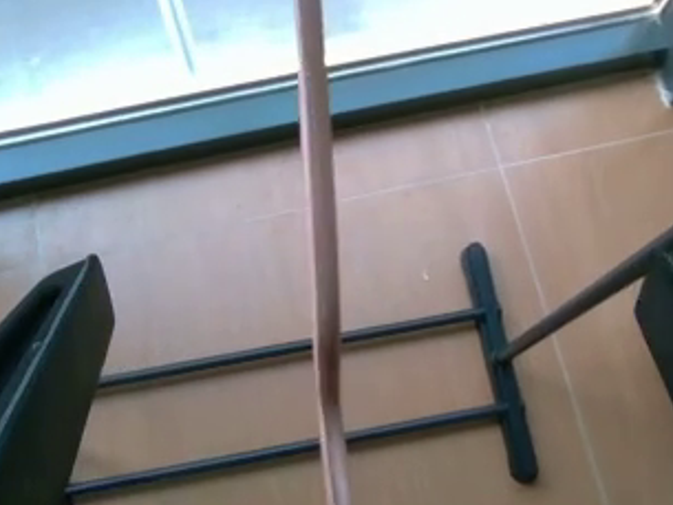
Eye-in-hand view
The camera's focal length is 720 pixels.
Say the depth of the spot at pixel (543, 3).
around 127.6 cm
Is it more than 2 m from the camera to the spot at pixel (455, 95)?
no
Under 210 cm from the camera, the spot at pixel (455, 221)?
yes
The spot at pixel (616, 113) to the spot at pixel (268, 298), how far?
around 72.5 cm
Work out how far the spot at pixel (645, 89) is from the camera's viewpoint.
around 136.7 cm
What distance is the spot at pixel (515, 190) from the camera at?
around 128.3 cm
